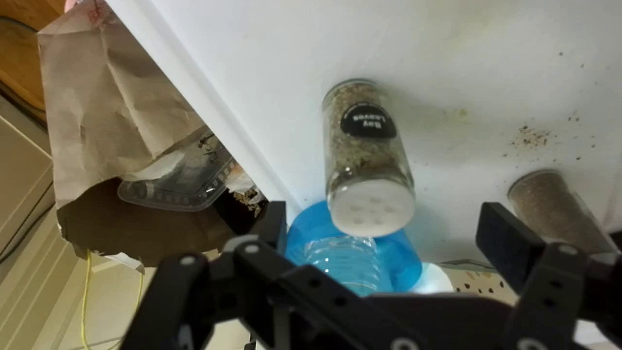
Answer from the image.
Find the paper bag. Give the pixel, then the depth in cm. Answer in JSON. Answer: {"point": [112, 107], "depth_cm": 42.4}
